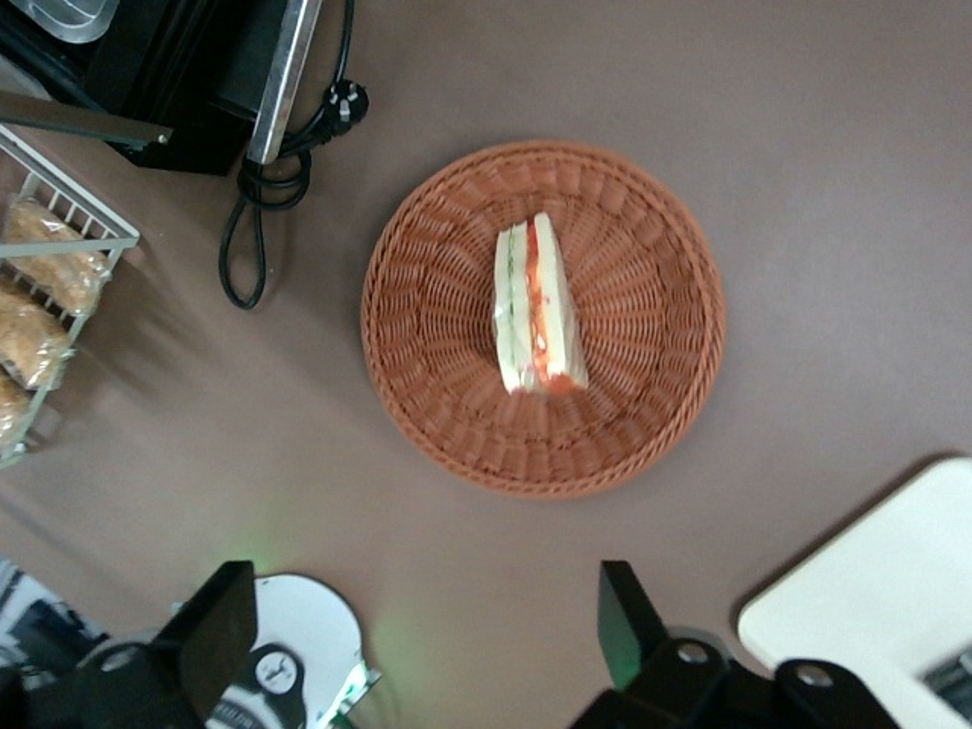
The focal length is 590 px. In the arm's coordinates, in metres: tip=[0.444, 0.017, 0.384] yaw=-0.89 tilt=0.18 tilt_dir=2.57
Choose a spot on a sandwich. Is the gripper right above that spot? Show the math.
Sandwich: at (535, 313)
Spot straight below the gripper: (534, 365)
Offset right in the picture: about -0.001 m
Offset up in the picture: about 0.033 m
Picture right, in the arm's axes = (cos(yaw), sin(yaw)) = (cos(-0.89), sin(-0.89)) = (0.629, -0.777)
Picture up, in the arm's axes = (-sin(yaw), cos(yaw)) = (0.777, 0.629)
Move = offset right * picture right + offset up * picture up = -0.001 * (0.629, -0.777) + 0.033 * (0.777, 0.629) = (0.025, 0.022) m
Goal = tip + move = (0.444, 0.017) + (0.025, 0.022) = (0.469, 0.039) m
Distance to move = sqrt(0.025^2 + 0.022^2) = 0.033 m
Lined up (within 0.02 m)? 0.033 >= 0.02, so no
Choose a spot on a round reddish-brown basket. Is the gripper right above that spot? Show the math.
Round reddish-brown basket: at (653, 304)
Spot straight below the gripper: (534, 365)
Offset right in the picture: about 0.091 m
Offset up in the picture: about 0.031 m
Picture right, in the arm's axes = (cos(yaw), sin(yaw)) = (cos(-0.89), sin(-0.89)) = (0.629, -0.777)
Picture up, in the arm's axes = (-sin(yaw), cos(yaw)) = (0.777, 0.629)
Move = offset right * picture right + offset up * picture up = 0.091 * (0.629, -0.777) + 0.031 * (0.777, 0.629) = (0.081, -0.051) m
Goal = tip + move = (0.444, 0.017) + (0.081, -0.051) = (0.525, -0.034) m
Distance to move = sqrt(0.081^2 + (-0.051)^2) = 0.096 m
Lined up (within 0.02 m)? 0.096 >= 0.02, so no
